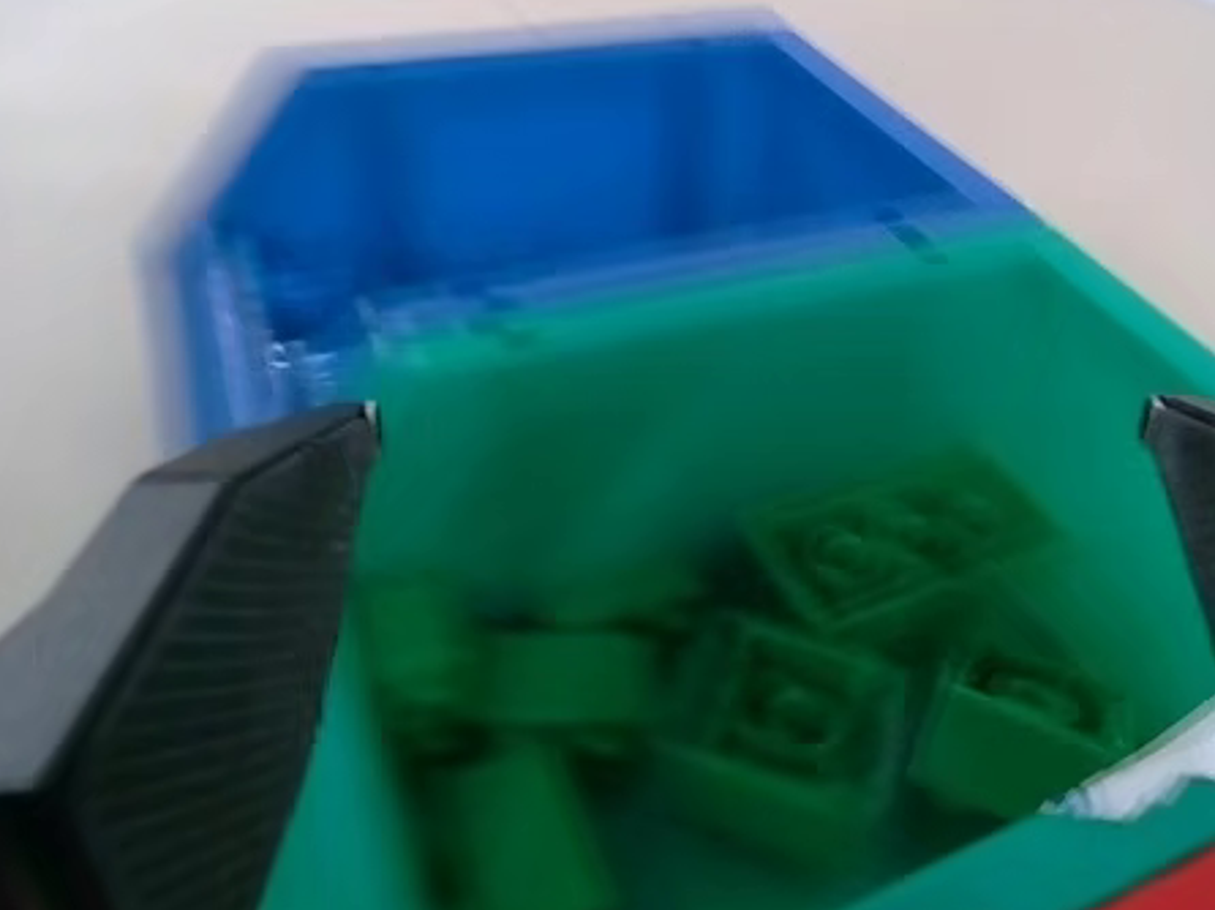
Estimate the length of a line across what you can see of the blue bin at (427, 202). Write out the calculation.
Actual size ≈ 17.6 cm
Endpoints: (173, 270), (860, 87)
Size in the image = √((860 − 173)² + (270 − 87)²) = 711 px
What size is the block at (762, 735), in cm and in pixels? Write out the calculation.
Actual size ≈ 4.0 cm
Endpoints: (682, 708), (891, 778)
Size in the image = √((891 − 682)² + (778 − 708)²) = 220 px
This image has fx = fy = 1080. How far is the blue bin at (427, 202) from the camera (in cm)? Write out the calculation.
Depth = focal length × actual size / size in the image = 1080 × 17.6 / 711 = 26.7 cm
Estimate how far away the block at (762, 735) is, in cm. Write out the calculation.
Depth = focal length × actual size / size in the image = 1080 × 4.0 / 220 = 19.6 cm
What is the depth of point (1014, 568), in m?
0.23
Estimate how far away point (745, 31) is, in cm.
31.3
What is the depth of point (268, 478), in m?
0.08
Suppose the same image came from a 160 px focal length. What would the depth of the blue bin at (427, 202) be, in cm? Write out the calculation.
Depth = focal length × actual size / size in the image = 160 × 17.6 / 711 = 4.0 cm
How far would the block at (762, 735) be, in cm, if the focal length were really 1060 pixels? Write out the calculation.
Depth = focal length × actual size / size in the image = 1060 × 4.0 / 220 = 19.3 cm
